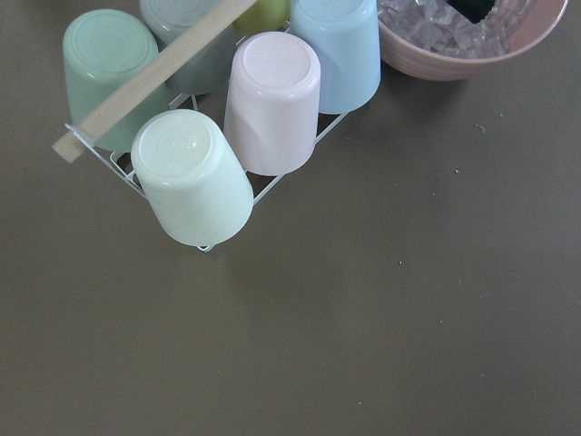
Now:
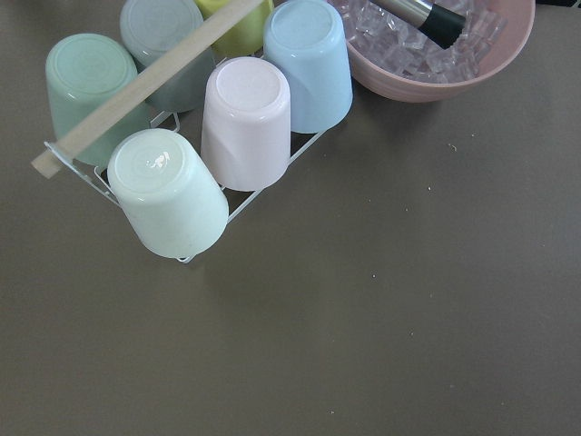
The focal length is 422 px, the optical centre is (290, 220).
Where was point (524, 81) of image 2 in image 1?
[554, 57]
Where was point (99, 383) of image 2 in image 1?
[121, 375]
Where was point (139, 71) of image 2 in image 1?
[160, 48]
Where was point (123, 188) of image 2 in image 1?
[147, 172]
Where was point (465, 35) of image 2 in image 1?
[494, 10]
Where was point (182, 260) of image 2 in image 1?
[203, 248]
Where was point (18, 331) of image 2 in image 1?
[37, 323]
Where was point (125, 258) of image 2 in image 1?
[144, 247]
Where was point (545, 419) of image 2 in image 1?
[578, 407]
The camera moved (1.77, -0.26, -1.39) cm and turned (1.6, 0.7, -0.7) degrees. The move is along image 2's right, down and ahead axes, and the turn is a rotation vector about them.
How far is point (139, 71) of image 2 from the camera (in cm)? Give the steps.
Same point in image 1: (160, 48)
Lens distortion: small
With the camera's turn undone = (160, 48) rotated by (-1.6, -0.7, 0.7) degrees = (158, 59)
Parallax in x = 158 − 139 = 19 px
Pixels from centre = 158 − 290 = -132 px
Depth = (focal length × move right − pixels from centre × move ahead) / parallax = (422 × 1.77 − (-132) × (-1.39)) / 19 = (746.94 − 183.48) / 19 = 563.46 / 19 = 29.7 cm
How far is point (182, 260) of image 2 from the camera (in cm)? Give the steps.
Same point in image 1: (203, 248)
Lens distortion: small
With the camera's turn undone = (203, 248) rotated by (-1.6, -0.7, 0.7) degrees = (197, 259)
Parallax in x = 197 − 182 = 15 px
Pixels from centre = 197 − 290 = -93 px
Depth = (focal length × move right − pixels from centre × move ahead) / parallax = (422 × 1.77 − (-93) × (-1.39)) / 15 = (746.94 − 129.27) / 15 = 617.67 / 15 = 41.2 cm
